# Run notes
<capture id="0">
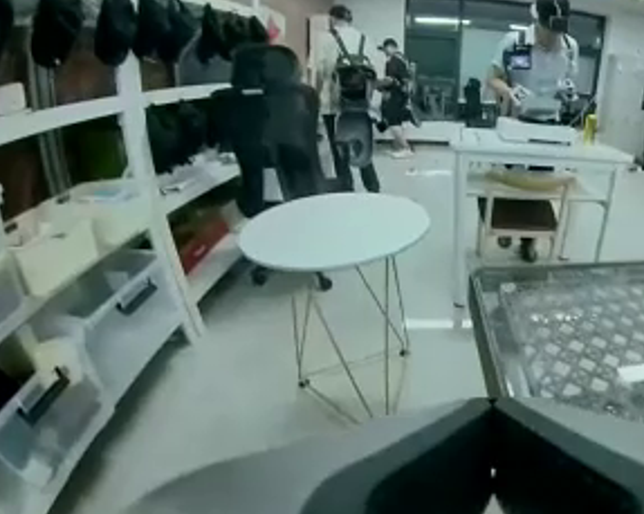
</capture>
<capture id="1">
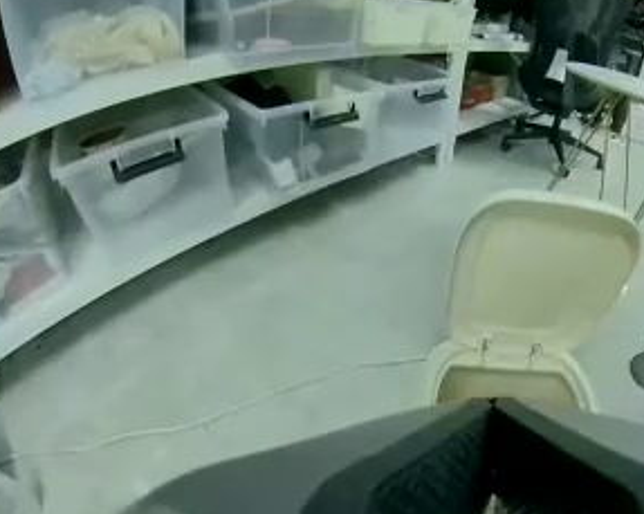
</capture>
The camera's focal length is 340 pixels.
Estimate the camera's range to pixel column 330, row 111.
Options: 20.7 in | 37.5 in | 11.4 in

37.5 in

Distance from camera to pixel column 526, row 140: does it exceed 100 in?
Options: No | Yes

No

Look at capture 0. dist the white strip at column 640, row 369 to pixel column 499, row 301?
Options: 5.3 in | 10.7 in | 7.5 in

10.7 in

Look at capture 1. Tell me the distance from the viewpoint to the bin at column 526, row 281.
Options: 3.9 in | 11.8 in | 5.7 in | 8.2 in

11.8 in

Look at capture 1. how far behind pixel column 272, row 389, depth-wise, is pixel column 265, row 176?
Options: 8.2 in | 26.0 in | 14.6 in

8.2 in

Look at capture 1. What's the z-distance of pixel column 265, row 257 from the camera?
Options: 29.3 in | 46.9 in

46.9 in

